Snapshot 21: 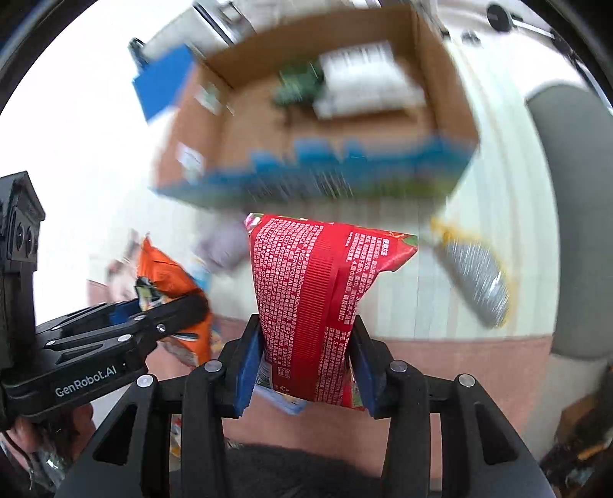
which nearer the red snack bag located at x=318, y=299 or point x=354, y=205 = The red snack bag located at x=318, y=299
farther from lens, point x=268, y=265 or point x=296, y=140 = Point x=296, y=140
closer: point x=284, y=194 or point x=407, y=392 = Point x=407, y=392
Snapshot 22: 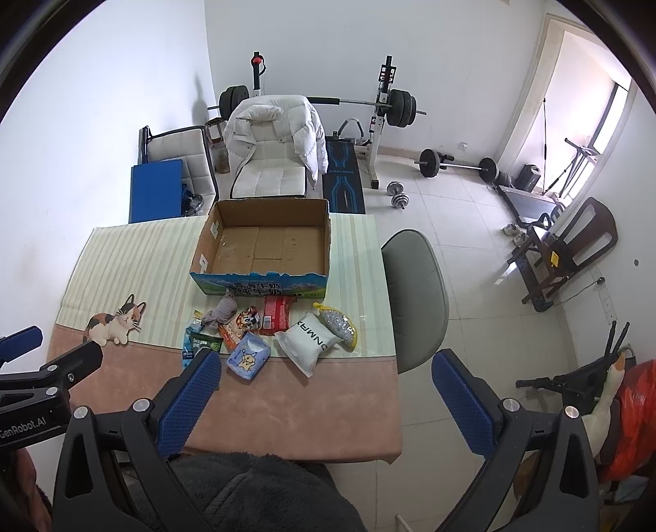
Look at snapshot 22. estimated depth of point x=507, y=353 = 1.256 metres
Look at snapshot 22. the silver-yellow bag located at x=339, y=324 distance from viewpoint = 0.571 metres
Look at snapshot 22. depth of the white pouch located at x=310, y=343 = 0.526 metres
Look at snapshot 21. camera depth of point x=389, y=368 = 0.072 metres
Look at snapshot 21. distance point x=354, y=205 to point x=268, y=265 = 0.211 metres
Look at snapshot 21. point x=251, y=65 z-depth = 0.276 metres
